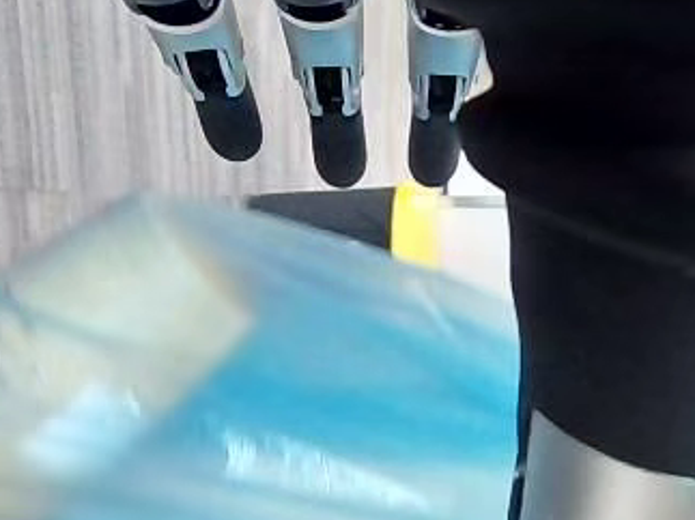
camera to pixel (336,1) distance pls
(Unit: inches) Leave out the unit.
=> 5.8
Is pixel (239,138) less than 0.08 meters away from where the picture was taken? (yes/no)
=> no
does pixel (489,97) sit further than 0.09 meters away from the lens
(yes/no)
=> no
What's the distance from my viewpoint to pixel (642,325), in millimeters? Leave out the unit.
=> 60
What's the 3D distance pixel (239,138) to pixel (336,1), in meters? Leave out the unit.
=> 0.056
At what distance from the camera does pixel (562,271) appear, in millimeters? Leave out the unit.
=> 63
